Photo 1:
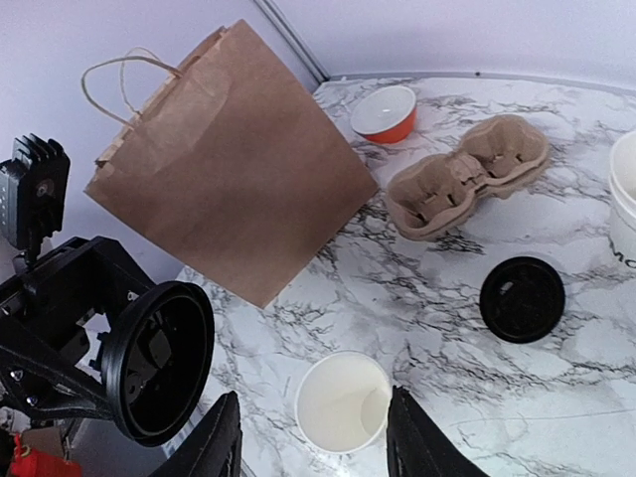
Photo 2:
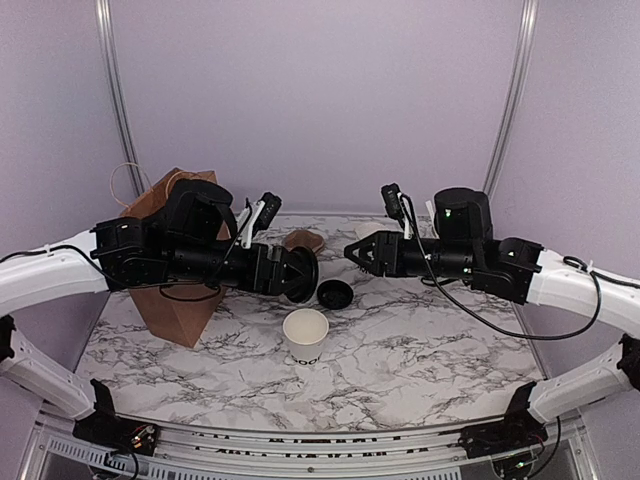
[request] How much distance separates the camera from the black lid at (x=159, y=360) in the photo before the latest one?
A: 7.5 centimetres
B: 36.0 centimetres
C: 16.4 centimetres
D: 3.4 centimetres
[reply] C: 16.4 centimetres
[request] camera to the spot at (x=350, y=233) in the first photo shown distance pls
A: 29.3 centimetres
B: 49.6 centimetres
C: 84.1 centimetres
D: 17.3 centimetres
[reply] B: 49.6 centimetres
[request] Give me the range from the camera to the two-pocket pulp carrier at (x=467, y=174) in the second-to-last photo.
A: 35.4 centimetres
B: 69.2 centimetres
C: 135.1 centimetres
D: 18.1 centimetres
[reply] A: 35.4 centimetres
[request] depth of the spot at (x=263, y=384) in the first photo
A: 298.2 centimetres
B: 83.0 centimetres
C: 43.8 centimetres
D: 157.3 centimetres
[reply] C: 43.8 centimetres
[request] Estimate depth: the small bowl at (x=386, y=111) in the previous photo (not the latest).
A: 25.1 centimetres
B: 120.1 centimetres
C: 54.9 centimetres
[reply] C: 54.9 centimetres
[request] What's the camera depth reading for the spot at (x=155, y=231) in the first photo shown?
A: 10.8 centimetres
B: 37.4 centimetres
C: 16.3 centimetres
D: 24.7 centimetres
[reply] B: 37.4 centimetres
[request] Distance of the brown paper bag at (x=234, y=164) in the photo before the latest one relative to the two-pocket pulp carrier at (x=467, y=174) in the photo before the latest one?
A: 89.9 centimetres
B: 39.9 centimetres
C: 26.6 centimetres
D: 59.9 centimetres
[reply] C: 26.6 centimetres
